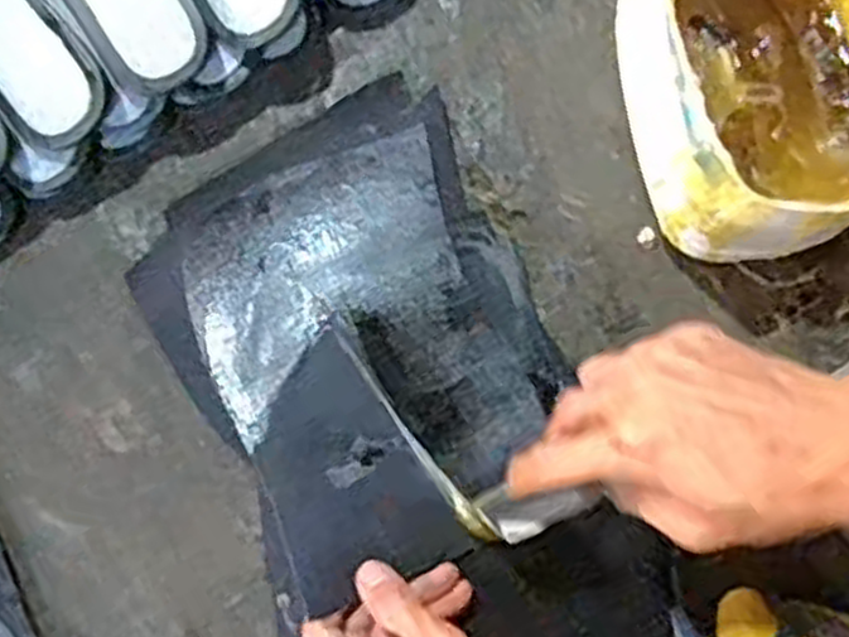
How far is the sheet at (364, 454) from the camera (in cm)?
52.3
